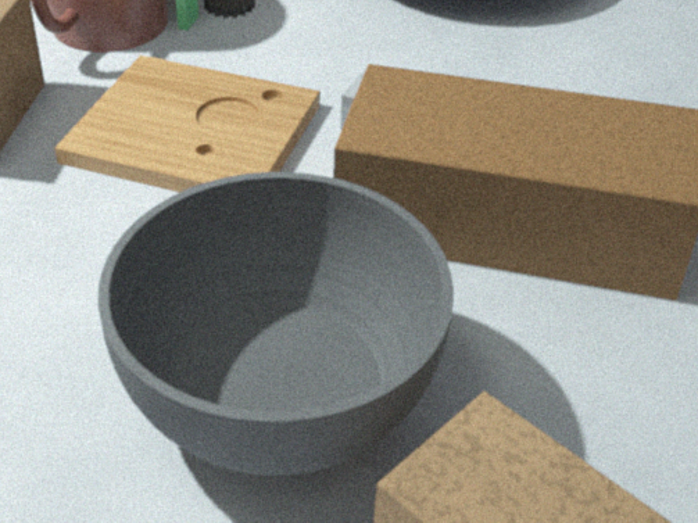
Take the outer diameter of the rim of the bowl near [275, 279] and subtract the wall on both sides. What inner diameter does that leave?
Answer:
About 13.9 centimeters
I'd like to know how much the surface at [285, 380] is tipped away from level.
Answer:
About 0 degrees
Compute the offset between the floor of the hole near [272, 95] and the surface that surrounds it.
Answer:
About 0.6 centimeters
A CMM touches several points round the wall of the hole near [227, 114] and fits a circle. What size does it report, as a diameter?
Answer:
About 3.9 centimeters
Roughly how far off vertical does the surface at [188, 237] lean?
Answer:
About 10 degrees
